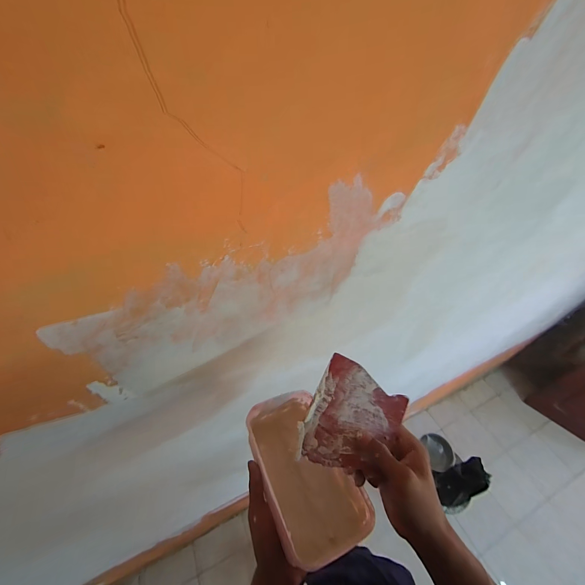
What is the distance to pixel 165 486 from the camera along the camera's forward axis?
5.066 feet

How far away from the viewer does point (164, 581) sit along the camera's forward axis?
1.50 metres

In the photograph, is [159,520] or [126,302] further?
[159,520]

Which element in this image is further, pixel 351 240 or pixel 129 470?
pixel 129 470

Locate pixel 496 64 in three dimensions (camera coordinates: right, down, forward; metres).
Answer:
(0.188, -0.209, 0.248)

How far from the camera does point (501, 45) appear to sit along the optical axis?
0.783 feet

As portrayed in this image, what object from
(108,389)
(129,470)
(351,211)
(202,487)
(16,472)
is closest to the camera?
(351,211)

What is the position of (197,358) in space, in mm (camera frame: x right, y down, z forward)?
(-131, 91, 373)

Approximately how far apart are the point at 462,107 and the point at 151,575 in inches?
92.17

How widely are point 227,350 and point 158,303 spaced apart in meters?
0.14

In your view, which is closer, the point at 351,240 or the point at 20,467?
the point at 351,240

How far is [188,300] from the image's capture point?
0.960 ft

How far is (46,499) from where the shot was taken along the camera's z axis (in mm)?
1127

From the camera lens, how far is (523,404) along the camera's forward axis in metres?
2.15

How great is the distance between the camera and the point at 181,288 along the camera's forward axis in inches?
10.91

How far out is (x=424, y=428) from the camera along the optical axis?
6.481 ft

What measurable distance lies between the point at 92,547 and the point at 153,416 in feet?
4.88

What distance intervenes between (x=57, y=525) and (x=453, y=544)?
166.2 cm

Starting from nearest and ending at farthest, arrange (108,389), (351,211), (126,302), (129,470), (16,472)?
(126,302) < (351,211) < (108,389) < (16,472) < (129,470)

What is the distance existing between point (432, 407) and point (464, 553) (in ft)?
6.81

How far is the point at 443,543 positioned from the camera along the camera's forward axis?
10.41 inches

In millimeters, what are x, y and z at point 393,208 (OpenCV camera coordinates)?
(123, -103, 331)

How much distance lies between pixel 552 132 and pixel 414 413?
1994 mm
